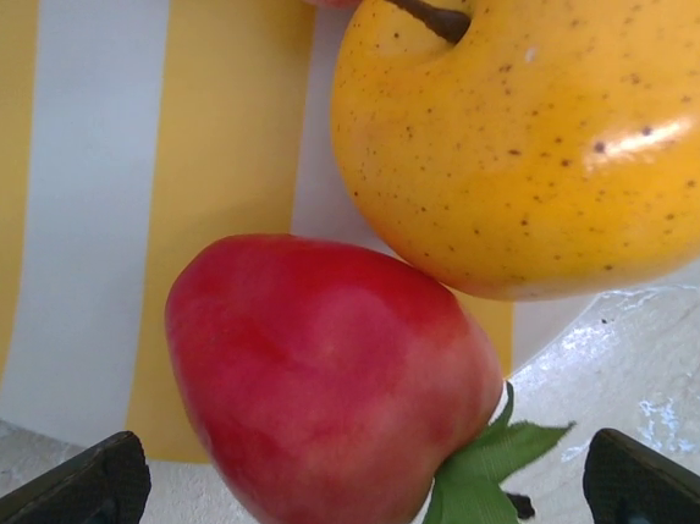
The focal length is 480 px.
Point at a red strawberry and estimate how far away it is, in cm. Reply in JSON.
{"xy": [328, 385], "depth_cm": 7.9}
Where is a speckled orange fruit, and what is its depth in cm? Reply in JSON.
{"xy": [547, 134], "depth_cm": 6.3}
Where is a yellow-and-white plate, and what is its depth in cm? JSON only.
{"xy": [95, 183], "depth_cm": 11.1}
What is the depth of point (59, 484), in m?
0.069
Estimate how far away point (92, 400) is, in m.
0.115
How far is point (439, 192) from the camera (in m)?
0.074
